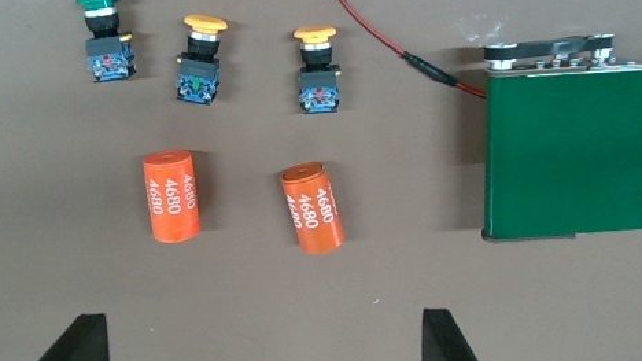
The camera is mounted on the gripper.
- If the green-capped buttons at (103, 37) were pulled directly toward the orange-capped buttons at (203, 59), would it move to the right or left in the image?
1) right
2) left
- 1)
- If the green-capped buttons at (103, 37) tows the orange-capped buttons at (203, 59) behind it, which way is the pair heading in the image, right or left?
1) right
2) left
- 2)
